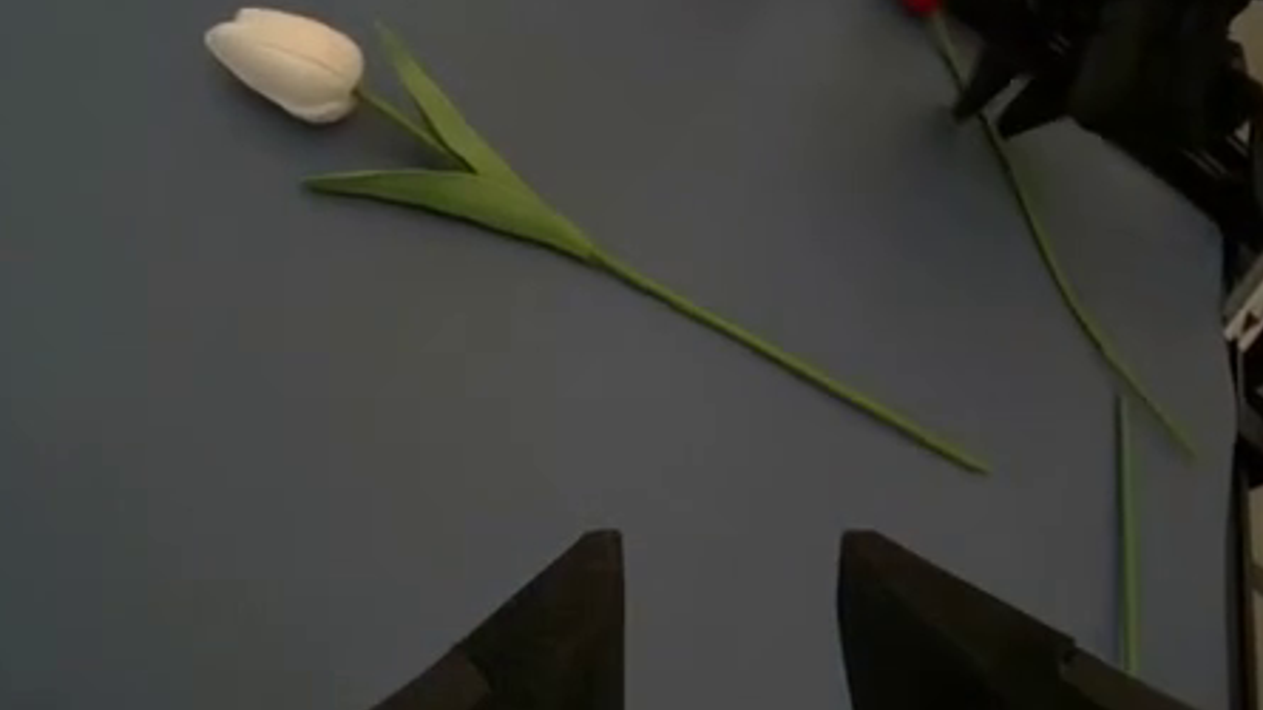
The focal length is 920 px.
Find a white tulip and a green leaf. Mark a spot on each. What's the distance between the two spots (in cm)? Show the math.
White tulip: pixel (285, 52), depth ≈ 30.1 cm
Green leaf: pixel (472, 197), depth ≈ 32.7 cm
Gap across the image ≈ 7.0 cm
Depth gap = 32.7 - 30.1 = 2.6 cm
Total distance = √(gap across the image² + depth gap²) = √(7.0² + 2.6²) = 7.5 cm
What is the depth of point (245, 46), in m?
0.30
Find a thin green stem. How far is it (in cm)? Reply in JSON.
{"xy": [1131, 376], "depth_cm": 47.4}
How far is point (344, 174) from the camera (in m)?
0.31
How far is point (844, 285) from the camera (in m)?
0.41
